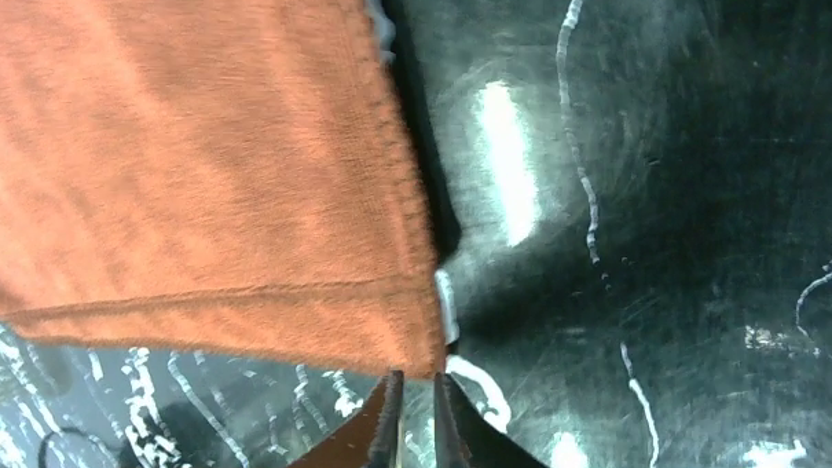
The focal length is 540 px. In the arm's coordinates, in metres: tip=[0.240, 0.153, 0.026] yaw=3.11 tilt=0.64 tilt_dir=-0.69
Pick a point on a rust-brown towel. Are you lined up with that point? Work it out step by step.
Rust-brown towel: at (200, 182)
Going straight down, the gripper lands at: (439, 363)
Offset right in the image ~ -0.086 m
Offset up in the image ~ 0.043 m
Image right, in the arm's axes = (cos(yaw), sin(yaw)) = (cos(3.11), sin(3.11)) = (-1.000, 0.032)
Image up, in the arm's axes = (-sin(yaw), cos(yaw)) = (-0.032, -1.000)
Move = offset right * image right + offset up * image up = -0.086 * (-1.000, 0.032) + 0.043 * (-0.032, -1.000) = (0.085, -0.046) m
New position = tip + move = (0.240, 0.153) + (0.085, -0.046) = (0.325, 0.107) m
Length of the move = sqrt(0.085**2 + (-0.046)**2) = 0.097 m
Lined up (within 0.02 m)? 0.097 >= 0.02, so no
